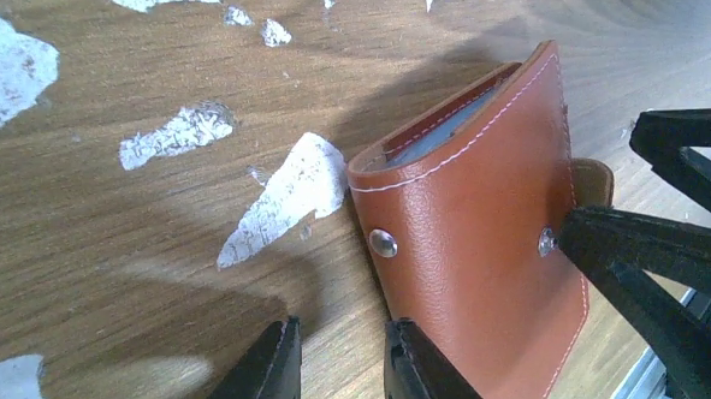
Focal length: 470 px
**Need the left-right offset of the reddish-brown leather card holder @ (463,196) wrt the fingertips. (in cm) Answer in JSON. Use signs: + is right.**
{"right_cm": 2.5}

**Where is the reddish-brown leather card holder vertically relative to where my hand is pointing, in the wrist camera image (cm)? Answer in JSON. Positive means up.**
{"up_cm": 2.7}

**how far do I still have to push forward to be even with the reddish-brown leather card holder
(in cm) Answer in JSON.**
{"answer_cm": 1.5}

